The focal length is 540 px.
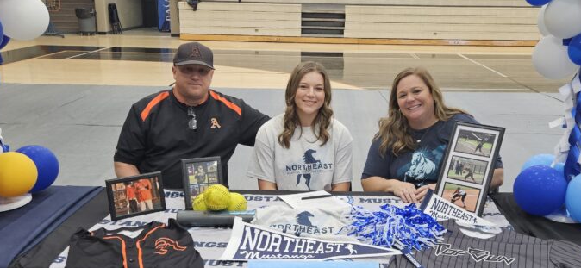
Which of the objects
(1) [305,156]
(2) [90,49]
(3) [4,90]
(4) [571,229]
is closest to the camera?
(4) [571,229]

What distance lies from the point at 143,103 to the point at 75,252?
129cm

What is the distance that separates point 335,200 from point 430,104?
2.24 ft

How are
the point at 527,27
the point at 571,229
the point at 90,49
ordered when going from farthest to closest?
the point at 527,27, the point at 90,49, the point at 571,229

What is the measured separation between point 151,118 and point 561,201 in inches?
78.0

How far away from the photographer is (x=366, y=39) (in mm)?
17822

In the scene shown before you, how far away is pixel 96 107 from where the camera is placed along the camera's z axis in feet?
23.6

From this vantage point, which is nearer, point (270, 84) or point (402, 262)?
point (402, 262)

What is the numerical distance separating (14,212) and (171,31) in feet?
58.5

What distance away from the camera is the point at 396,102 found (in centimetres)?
260

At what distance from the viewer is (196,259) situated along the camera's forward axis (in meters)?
1.66

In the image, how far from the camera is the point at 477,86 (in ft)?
29.7

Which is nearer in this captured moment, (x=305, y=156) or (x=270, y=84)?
(x=305, y=156)

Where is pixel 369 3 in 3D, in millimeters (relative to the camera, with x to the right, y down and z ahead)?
(2583, -4258, 17683)

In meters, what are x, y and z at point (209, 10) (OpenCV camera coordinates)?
(-2.60, -3.96, 17.82)

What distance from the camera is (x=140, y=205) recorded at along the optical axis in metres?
2.08

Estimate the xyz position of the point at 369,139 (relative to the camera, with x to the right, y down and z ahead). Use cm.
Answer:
(84, 6, 570)

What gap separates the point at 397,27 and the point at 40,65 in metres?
11.0

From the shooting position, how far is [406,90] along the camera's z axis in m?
2.48

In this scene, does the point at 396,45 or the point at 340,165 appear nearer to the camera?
the point at 340,165

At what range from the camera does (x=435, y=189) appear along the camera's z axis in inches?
83.9

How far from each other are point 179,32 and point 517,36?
37.0ft

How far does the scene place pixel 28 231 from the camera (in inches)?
76.2
